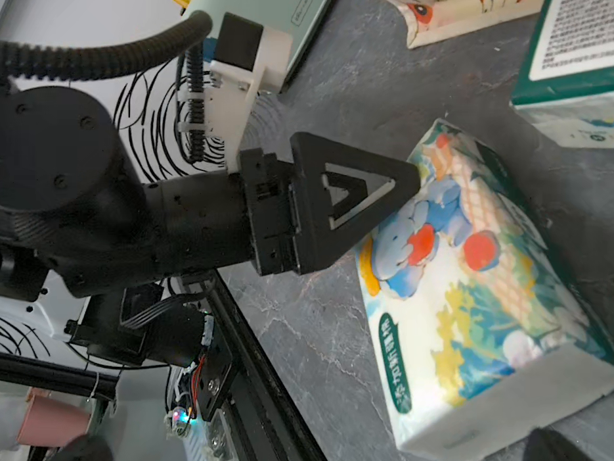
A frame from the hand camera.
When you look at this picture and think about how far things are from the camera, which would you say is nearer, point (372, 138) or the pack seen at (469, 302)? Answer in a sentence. Weighing point (372, 138) against the pack seen at (469, 302) for camera distance, the nearer is the pack seen at (469, 302).
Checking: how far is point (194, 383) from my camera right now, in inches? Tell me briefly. Point (194, 383) sits 19.4 inches from the camera.
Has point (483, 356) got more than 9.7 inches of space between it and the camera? no
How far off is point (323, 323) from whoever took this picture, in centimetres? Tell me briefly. Point (323, 323) sits 36.9 centimetres from the camera.
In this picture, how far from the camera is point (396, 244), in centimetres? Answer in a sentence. Relative to the camera, point (396, 244) sits at a depth of 23.7 centimetres.
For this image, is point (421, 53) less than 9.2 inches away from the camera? no
